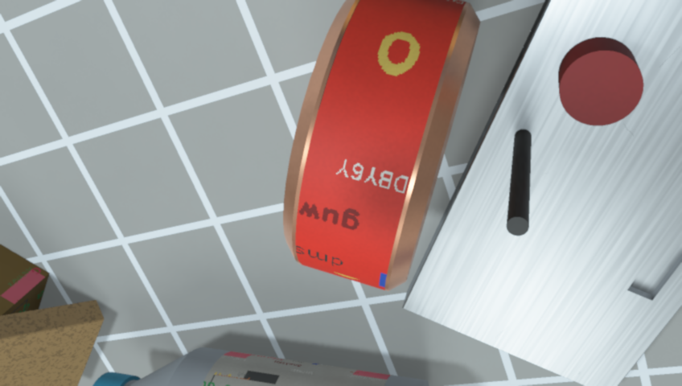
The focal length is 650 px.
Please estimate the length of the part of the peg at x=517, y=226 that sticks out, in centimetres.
5.8 centimeters

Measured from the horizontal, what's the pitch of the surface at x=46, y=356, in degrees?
52°

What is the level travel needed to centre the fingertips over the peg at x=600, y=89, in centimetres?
4.1 centimeters

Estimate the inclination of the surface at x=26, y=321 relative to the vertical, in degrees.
0°

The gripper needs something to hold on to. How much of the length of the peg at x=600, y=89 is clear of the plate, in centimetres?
1.5 centimeters

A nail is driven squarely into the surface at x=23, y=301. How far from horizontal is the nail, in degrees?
0°

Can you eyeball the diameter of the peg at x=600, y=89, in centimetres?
2.2 centimeters

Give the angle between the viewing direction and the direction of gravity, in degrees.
32°

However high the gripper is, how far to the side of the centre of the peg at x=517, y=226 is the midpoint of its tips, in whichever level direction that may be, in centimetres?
3.0 centimeters

